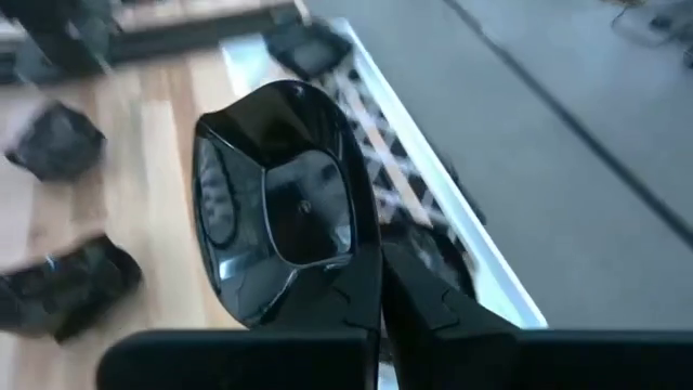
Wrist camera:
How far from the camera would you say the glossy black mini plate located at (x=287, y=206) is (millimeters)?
139 mm

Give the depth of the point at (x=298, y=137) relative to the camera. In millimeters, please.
136 mm

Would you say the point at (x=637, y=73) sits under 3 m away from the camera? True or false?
true

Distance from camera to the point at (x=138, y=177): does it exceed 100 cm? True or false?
false

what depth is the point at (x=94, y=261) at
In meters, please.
0.35 m

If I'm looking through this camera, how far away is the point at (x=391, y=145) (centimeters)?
30 cm

